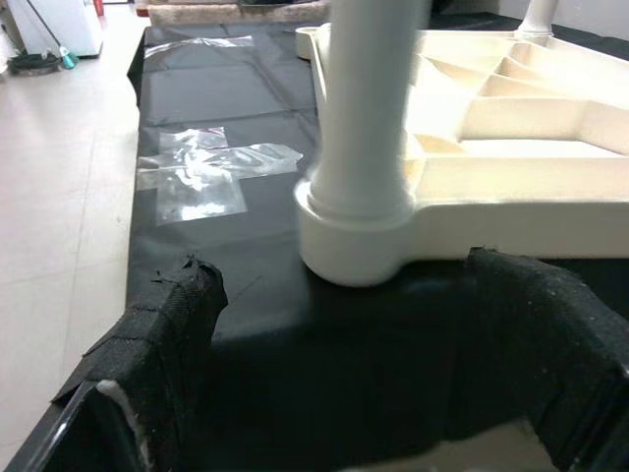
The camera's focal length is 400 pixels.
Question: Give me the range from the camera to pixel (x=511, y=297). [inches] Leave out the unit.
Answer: 3

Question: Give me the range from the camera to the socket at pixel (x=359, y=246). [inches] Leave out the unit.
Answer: 7

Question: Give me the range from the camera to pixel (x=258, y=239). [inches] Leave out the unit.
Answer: 9

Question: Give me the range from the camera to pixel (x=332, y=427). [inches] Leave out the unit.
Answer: 8

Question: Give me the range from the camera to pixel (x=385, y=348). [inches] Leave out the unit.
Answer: 7

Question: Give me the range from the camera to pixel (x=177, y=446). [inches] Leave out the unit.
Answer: 3

